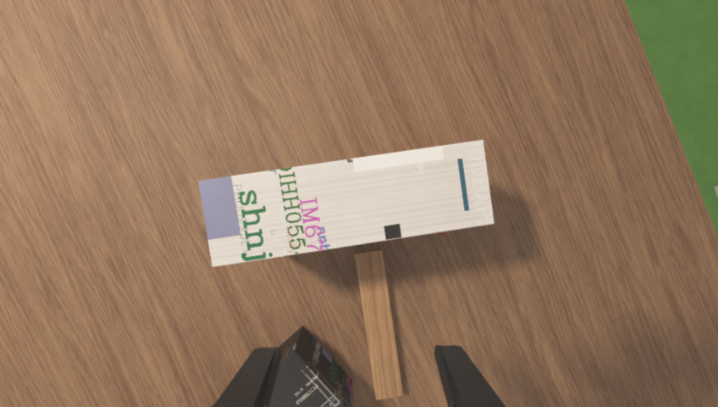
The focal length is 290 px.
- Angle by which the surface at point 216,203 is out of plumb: 90°
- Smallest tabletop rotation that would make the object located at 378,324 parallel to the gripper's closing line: 82°
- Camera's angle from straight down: 3°
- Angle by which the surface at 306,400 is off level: 0°
